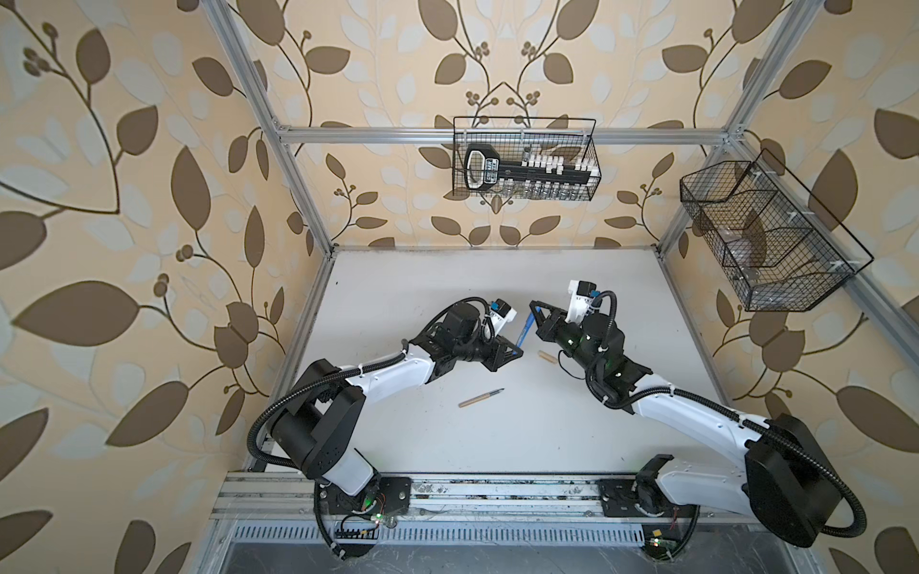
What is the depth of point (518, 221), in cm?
118.0
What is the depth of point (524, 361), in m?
0.813
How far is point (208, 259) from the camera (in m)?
0.728
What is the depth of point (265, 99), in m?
0.878
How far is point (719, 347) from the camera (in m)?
0.989
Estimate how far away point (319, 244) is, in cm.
121.9
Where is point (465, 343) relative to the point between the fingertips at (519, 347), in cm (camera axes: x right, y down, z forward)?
-12.2, -3.0, -12.3
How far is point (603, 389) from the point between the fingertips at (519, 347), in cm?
24.1
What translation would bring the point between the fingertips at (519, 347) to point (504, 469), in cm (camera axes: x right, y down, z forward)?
-3.6, 26.7, -3.3
